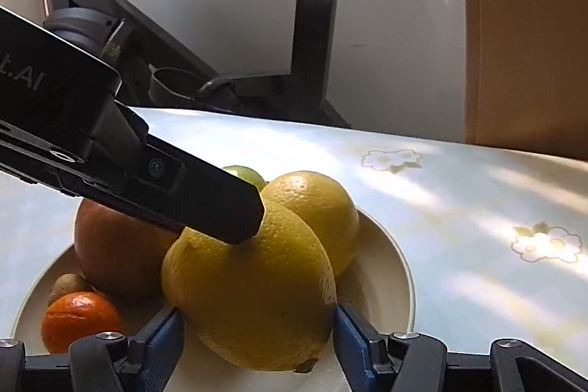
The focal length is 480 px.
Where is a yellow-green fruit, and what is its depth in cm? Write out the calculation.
Position in the image: (317, 197)
Edges: (285, 174), (356, 249)
Span in pixels = sqrt((356 - 285)**2 + (249 - 174)**2) = 103 px
True span ~ 5.0 cm
Depth = focal length * true span / span in pixels = 480 * 5.0 / 103 = 23.3 cm
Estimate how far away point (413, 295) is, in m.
0.190
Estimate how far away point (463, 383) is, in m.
0.083
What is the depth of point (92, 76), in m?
0.080
